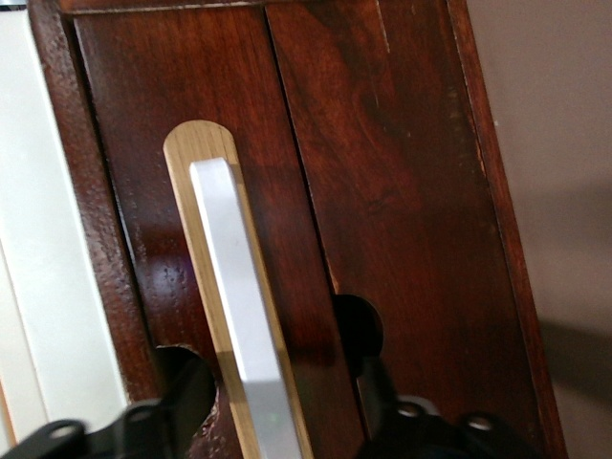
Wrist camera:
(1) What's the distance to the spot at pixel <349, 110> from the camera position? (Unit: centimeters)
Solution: About 17.0 cm.
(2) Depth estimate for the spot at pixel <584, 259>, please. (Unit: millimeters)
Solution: About 162 mm.
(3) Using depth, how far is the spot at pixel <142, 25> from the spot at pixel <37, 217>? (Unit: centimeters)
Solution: About 8.8 cm.
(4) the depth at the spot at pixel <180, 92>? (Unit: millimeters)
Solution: About 154 mm.
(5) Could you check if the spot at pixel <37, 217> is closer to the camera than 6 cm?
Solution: Nope.
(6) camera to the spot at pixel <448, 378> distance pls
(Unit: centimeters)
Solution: About 18.3 cm.
